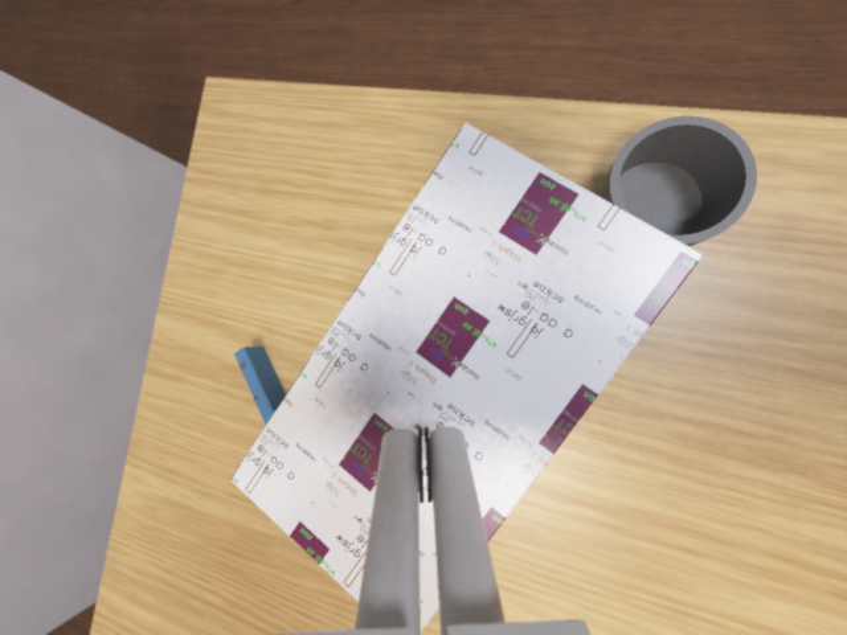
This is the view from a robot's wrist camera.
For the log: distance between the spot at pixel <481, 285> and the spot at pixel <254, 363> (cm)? 16
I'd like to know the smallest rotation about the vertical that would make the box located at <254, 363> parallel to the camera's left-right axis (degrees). 61
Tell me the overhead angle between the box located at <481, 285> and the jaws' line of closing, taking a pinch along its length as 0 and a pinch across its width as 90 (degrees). 53
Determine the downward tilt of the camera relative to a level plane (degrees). 77
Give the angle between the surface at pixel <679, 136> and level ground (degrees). 88
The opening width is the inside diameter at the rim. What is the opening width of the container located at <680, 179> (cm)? 5
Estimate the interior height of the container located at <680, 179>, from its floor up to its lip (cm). 3
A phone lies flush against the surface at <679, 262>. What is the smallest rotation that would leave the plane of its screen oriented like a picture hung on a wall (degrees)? 90
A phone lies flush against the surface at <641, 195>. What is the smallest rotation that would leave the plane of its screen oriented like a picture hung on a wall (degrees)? 90
